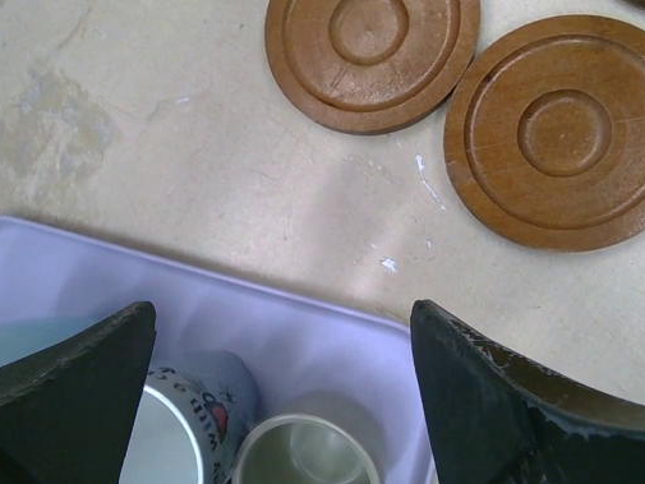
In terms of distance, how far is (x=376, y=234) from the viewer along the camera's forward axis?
26.0cm

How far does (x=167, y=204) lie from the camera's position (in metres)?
0.288

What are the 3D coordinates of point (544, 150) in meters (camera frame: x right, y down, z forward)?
(0.105, -0.044, 0.235)

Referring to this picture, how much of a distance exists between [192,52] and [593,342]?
0.856ft

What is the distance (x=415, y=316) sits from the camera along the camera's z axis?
0.143m

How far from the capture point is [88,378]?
100 millimetres

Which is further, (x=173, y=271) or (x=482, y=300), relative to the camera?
(x=173, y=271)

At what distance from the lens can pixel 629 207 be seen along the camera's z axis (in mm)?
224

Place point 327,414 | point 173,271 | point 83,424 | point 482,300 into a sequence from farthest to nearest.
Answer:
point 173,271
point 482,300
point 327,414
point 83,424

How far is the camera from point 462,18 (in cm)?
23.8

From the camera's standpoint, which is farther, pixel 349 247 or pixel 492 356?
pixel 349 247

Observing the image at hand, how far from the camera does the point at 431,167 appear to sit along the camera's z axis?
25.3 cm

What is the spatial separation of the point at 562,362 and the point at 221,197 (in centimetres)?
19.5

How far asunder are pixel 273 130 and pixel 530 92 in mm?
131

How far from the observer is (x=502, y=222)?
9.27 inches

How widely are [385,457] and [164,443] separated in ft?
0.354

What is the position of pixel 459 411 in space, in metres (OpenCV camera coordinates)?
(0.029, 0.036, 0.106)

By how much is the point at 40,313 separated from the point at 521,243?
28.5 cm

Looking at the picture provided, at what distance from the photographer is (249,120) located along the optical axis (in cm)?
27.5

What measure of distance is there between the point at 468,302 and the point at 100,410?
0.188 metres

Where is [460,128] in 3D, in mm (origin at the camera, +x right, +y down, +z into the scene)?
(66, -55, 239)

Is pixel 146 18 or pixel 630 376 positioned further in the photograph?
pixel 146 18

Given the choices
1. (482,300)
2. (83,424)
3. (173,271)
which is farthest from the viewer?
(173,271)
